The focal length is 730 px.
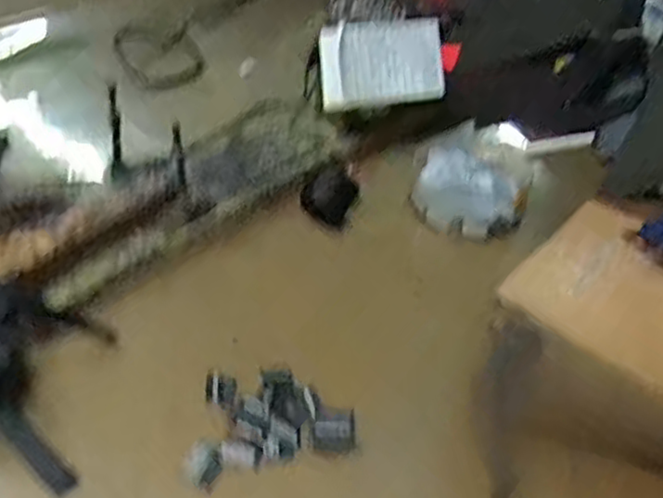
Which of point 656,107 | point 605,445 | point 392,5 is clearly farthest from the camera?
point 392,5

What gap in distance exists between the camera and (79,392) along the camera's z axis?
448mm

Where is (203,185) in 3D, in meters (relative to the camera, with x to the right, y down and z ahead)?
(-0.103, -0.051, 0.588)

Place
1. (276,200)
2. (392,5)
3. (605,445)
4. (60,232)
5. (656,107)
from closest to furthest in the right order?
1. (605,445)
2. (60,232)
3. (276,200)
4. (656,107)
5. (392,5)

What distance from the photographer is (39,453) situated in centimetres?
41.1

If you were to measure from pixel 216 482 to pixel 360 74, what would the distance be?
0.364m

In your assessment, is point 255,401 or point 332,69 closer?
point 255,401

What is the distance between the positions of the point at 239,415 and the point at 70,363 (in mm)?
118

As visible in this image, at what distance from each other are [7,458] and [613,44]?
25.72 inches

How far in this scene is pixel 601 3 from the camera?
0.769 meters

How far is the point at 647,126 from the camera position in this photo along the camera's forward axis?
2.511ft

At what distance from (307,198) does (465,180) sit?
0.441 feet

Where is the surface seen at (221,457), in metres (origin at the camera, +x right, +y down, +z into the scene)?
(-0.063, 0.120, 0.416)

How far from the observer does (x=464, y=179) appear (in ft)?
2.021

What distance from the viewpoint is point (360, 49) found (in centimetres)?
61.9

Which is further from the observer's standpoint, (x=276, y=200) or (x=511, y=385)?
(x=276, y=200)

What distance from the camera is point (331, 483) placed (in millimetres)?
412

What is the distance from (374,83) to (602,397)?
318mm

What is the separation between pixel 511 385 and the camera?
18.52 inches

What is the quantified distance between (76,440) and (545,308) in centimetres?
32.1

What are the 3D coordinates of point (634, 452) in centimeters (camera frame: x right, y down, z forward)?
(18.5, 12.4, 44.3)

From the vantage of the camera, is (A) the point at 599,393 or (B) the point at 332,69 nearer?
(A) the point at 599,393

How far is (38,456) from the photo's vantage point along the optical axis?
0.409 meters
